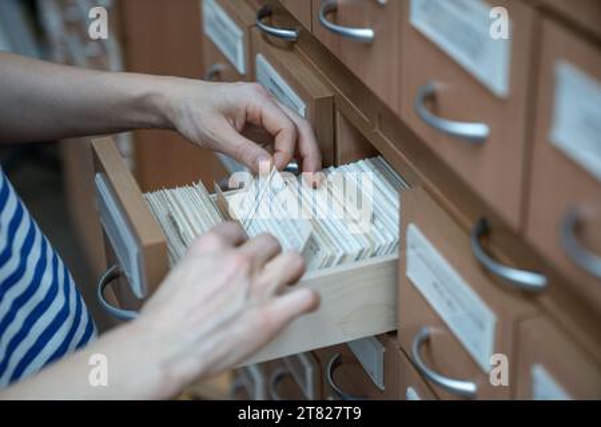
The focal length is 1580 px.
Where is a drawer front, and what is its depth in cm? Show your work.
Position in the image: (452, 303)
Edge pixels: (412, 191), (481, 396)
Size in the image = √((481 - 412)² + (396 - 191)²) = 216 px
Actual size ≈ 15.9 cm
Depth = focal length · actual size / size in the image = 1580 · 15.9 / 216 = 116.3 cm
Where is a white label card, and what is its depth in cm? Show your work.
Position in the image: (452, 298)
Edge pixels: (408, 227), (489, 370)
Size in the image = √((489 - 408)² + (370 - 227)²) = 164 px
Actual size ≈ 12.0 cm
Depth = focal length · actual size / size in the image = 1580 · 12.0 / 164 = 115.6 cm
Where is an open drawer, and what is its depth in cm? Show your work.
Position in the image: (148, 267)
Edge pixels: (100, 214), (394, 328)
Size in the image = √((394 - 100)² + (328 - 214)²) = 315 px
Actual size ≈ 24.4 cm
Depth = focal length · actual size / size in the image = 1580 · 24.4 / 315 = 122.4 cm
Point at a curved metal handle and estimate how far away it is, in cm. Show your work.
Position in the image: (504, 270)
Edge pixels: (470, 234), (540, 291)
Size in the image = √((540 - 470)² + (291 - 234)²) = 90 px
Actual size ≈ 6.1 cm
Depth = focal length · actual size / size in the image = 1580 · 6.1 / 90 = 107.1 cm
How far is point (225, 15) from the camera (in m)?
1.538
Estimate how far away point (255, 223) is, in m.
1.264
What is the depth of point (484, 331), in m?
1.112
